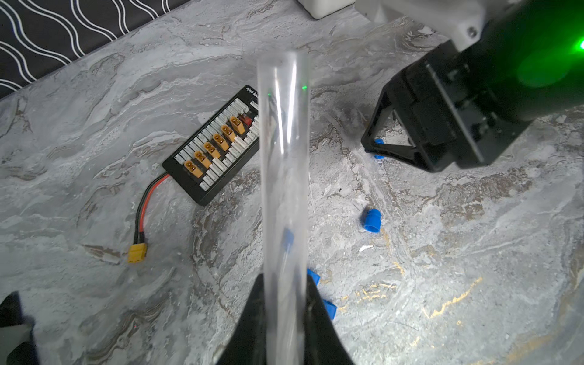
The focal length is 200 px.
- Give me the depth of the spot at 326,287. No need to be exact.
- approx. 20 centimeters
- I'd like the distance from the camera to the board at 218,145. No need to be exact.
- approx. 24 centimeters
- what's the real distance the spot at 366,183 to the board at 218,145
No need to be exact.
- approx. 18 centimeters
